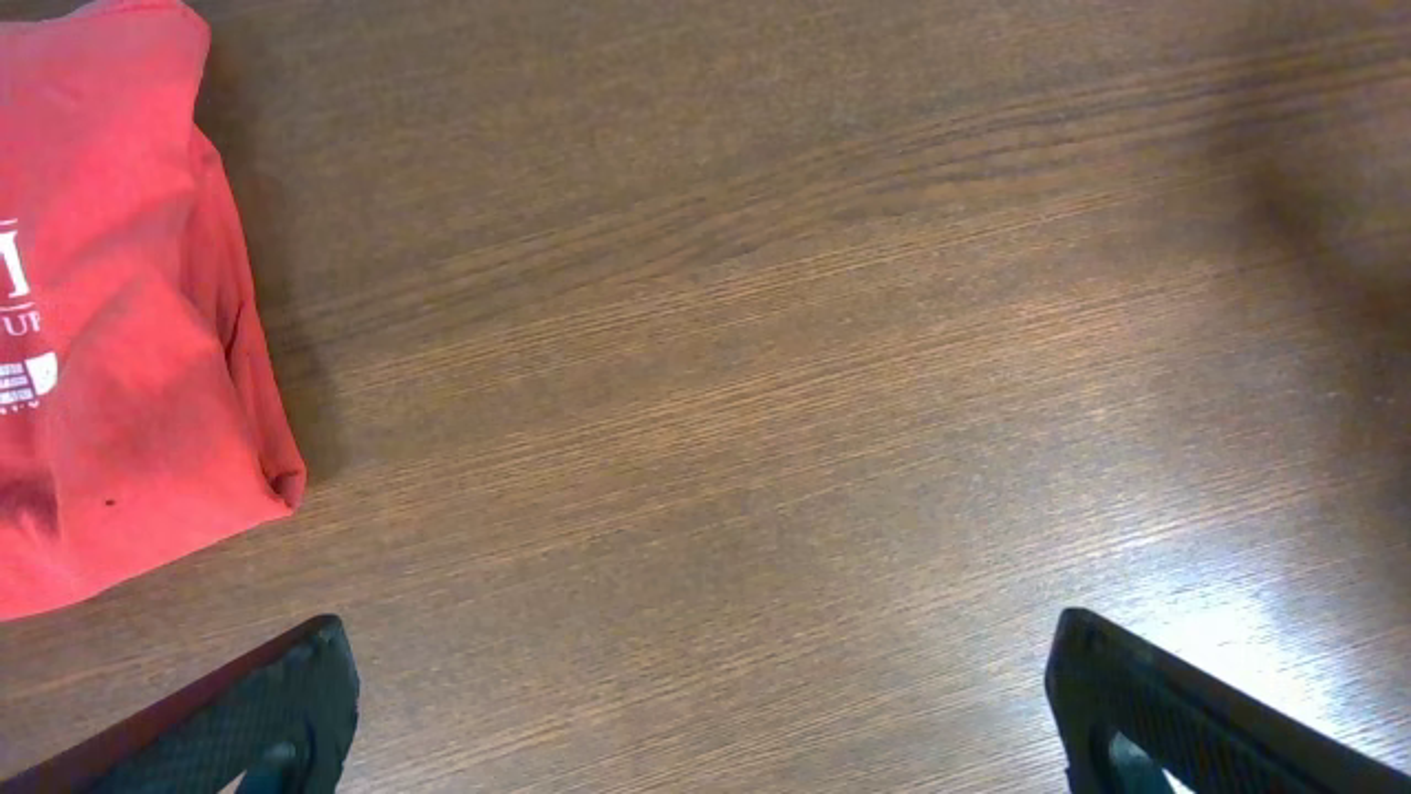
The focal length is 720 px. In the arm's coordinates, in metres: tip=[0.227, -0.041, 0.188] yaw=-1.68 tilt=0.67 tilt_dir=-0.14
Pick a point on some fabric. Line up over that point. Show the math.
Fabric: at (148, 455)
Spot straight below the gripper: (694, 584)
Offset right in the image ≈ -0.196 m
Offset up in the image ≈ 0.045 m
Image right, in the arm's axes = (cos(yaw), sin(yaw)) = (cos(-1.68), sin(-1.68)) = (-0.109, -0.994)
Image up, in the arm's axes = (-sin(yaw), cos(yaw)) = (0.994, -0.109)
Move = offset right × image right + offset up × image up = -0.196 × (-0.109, -0.994) + 0.045 × (0.994, -0.109) = (0.066, 0.190) m
Goal = tip + move = (0.227, -0.041) + (0.066, 0.190) = (0.293, 0.149) m
Length of the move = √(0.066² + 0.190²) = 0.201 m
Already lined up (within 0.02 m)? 0.201 ≥ 0.02, so no
